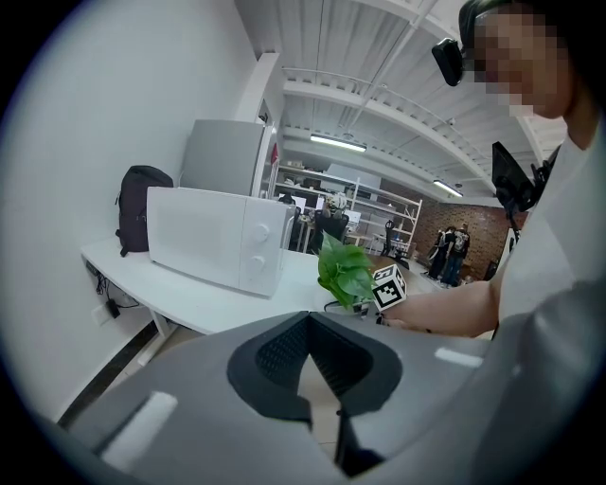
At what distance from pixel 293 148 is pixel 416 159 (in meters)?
3.174

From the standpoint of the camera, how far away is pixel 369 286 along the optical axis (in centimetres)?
26.0

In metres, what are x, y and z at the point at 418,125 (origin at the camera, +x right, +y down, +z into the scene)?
(1.807, -1.858, 1.566)

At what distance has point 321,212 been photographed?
2014mm

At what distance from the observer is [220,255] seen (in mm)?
326

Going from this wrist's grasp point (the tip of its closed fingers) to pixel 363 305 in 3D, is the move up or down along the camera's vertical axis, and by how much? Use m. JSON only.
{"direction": "down", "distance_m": 0.100}

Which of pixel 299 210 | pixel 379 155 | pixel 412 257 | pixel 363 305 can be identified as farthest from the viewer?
pixel 412 257

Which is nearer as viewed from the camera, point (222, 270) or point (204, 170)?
point (222, 270)

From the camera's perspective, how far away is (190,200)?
0.964 feet

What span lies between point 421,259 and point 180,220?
233.45 inches

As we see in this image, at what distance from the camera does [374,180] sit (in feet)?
13.696

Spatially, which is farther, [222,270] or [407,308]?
[222,270]

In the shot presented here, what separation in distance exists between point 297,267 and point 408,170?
4.243 meters

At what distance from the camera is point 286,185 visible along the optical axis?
3.191 metres

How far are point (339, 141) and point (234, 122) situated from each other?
241.5 cm

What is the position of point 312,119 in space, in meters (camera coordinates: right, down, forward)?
(0.144, -2.557, 2.498)

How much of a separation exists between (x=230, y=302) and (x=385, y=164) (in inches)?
175.17

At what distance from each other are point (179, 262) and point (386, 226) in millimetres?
2723

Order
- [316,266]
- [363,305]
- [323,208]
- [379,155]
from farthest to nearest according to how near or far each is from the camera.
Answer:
[379,155] → [323,208] → [316,266] → [363,305]

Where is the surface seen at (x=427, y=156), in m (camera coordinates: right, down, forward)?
(2.788, -1.945, 2.436)

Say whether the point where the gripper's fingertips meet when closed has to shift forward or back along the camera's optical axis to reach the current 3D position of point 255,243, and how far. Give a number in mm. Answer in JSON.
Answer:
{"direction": "forward", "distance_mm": 212}

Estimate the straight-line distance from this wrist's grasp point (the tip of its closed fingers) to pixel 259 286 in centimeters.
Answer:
27.9

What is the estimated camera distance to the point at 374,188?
3124 millimetres

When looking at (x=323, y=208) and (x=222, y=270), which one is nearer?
(x=222, y=270)

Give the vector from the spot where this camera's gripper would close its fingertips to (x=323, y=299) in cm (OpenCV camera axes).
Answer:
(4.5, 12.7, 31.3)

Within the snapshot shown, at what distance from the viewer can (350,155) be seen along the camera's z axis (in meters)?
3.425

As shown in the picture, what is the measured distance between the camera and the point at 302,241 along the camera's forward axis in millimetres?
2986
